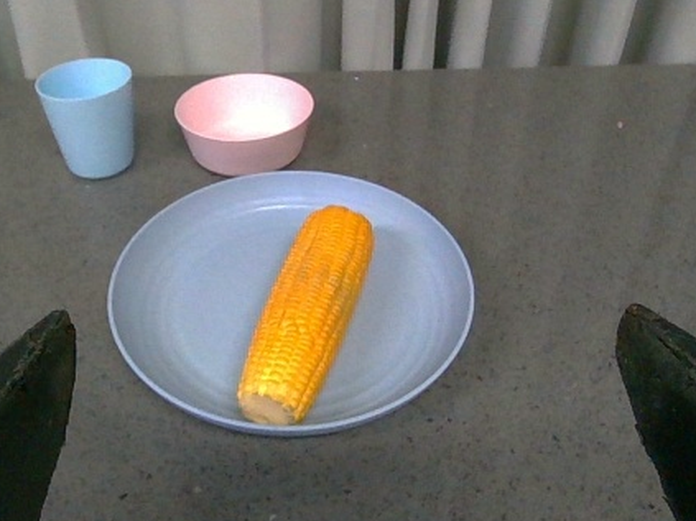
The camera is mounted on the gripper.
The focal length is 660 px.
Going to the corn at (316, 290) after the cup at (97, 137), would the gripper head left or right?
right

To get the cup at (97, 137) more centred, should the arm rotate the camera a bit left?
yes

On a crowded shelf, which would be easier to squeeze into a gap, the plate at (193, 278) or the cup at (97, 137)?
the cup

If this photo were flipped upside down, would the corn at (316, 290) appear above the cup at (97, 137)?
yes

